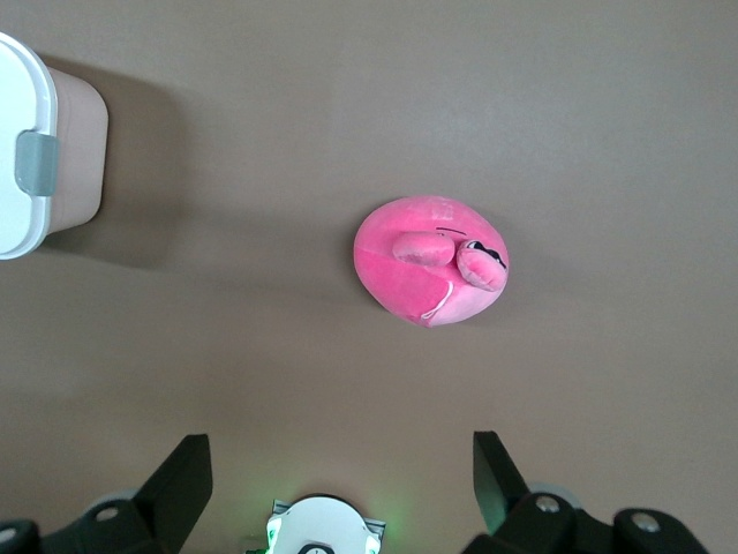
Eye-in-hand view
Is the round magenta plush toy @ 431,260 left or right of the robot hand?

Right.

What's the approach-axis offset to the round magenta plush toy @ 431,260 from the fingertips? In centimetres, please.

Around 27.0 centimetres.

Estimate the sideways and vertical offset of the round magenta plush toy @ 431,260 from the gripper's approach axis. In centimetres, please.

7.0 centimetres to the right, 4.7 centimetres up.

